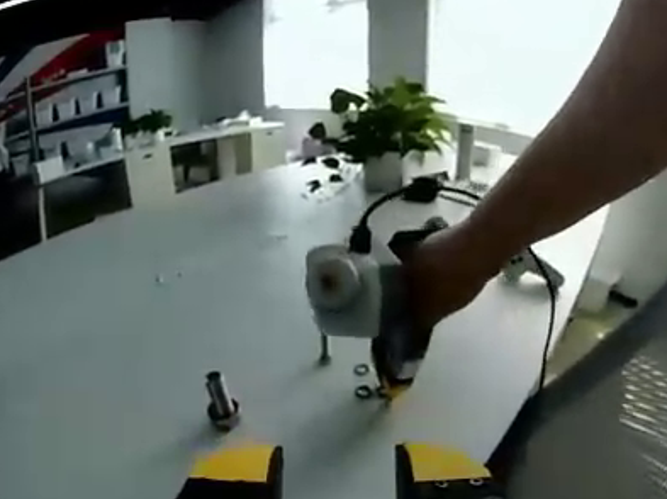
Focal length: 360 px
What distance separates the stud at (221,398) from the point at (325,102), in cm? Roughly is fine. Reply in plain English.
The stud at (221,398) and the point at (325,102) sit about 377 centimeters from each other.
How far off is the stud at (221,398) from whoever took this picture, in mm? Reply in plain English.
The estimated depth of the stud at (221,398) from the camera is 309 millimeters.
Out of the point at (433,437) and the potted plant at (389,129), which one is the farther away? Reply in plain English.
Between the potted plant at (389,129) and the point at (433,437), the one that lies farther from the camera is the potted plant at (389,129).
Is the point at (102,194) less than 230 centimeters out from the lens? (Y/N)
N
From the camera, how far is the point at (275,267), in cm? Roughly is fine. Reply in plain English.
In this image, the depth of the point at (275,267) is roughly 64 centimeters.
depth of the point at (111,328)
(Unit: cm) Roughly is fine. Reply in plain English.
The camera sees the point at (111,328) at a depth of 47 centimeters.
